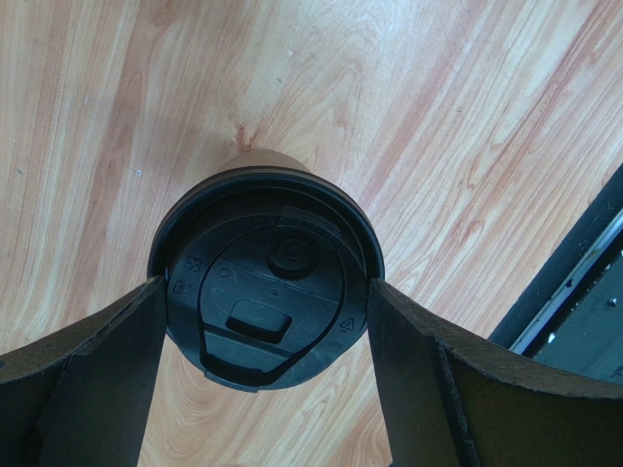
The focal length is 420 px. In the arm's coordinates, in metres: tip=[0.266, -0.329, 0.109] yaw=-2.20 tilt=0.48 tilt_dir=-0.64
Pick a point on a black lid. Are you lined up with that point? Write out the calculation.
Black lid: at (268, 255)
Where the gripper would land: (268, 291)
Gap right in the picture ≈ 0.000 m
Gap up in the picture ≈ 0.016 m
Picture right, in the arm's axes = (cos(yaw), sin(yaw)) = (cos(-2.20), sin(-2.20)) = (-0.589, -0.808)
Picture up, in the arm's axes = (-sin(yaw), cos(yaw)) = (0.808, -0.589)
Move = gap right × picture right + gap up × picture up = 0.000 × (-0.589, -0.808) + 0.016 × (0.808, -0.589) = (0.013, -0.009) m
Goal = tip + move = (0.266, -0.329) + (0.013, -0.009) = (0.279, -0.338) m
Distance to move = √(0.013² + (-0.009)²) = 0.016 m
Lined up (within 0.02 m)? 0.016 < 0.02, so yes
